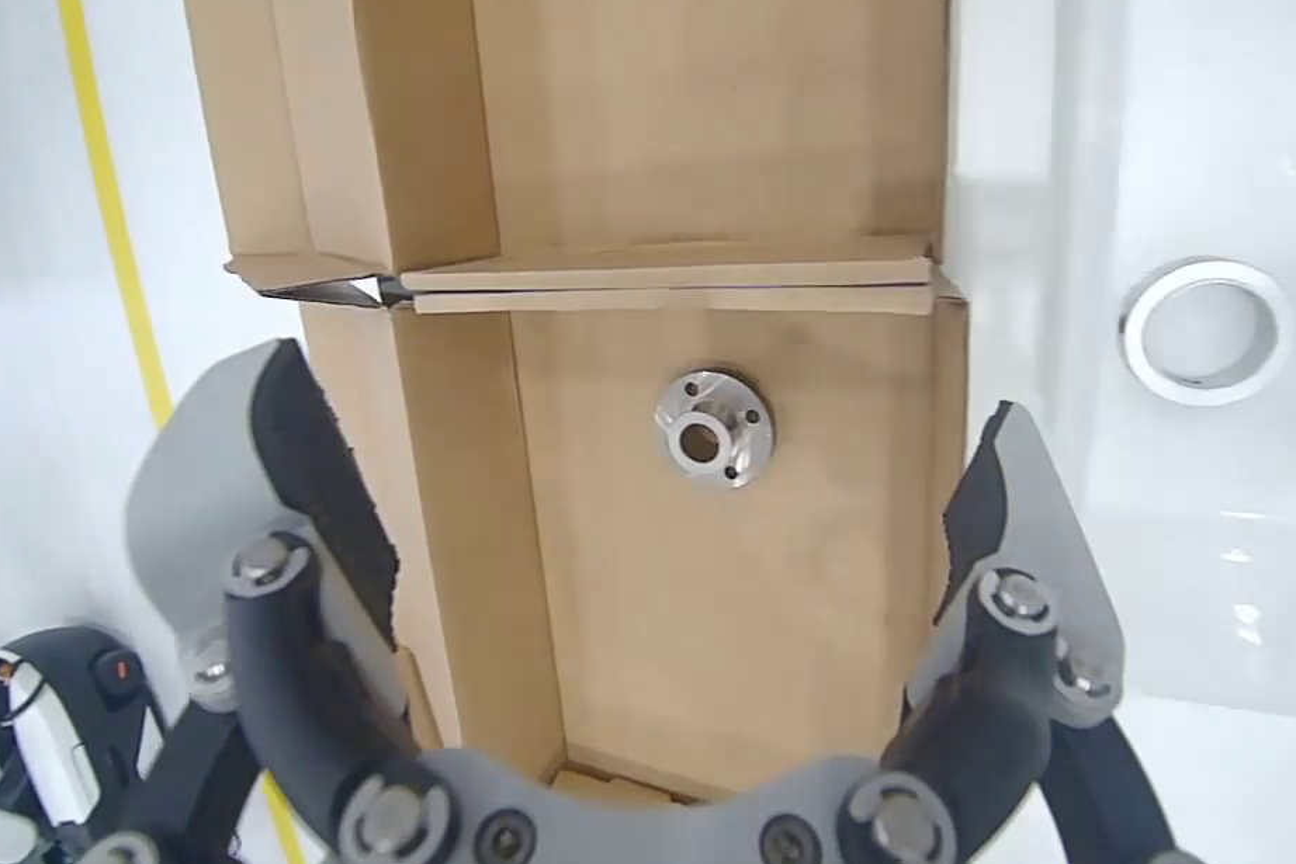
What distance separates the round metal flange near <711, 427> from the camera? 289 mm
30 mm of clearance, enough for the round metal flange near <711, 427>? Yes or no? no
